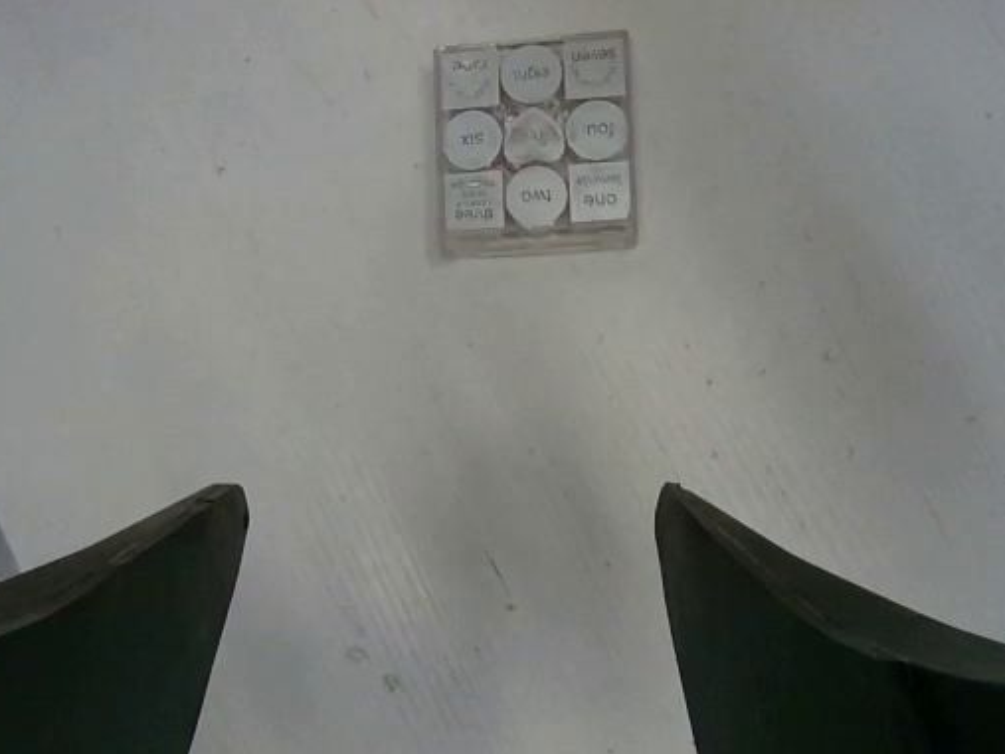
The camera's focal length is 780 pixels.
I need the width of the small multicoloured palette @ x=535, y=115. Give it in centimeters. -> My estimate is 6.4 cm.
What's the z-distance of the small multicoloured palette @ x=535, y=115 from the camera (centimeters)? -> Roughly 25.6 cm from the viewpoint.
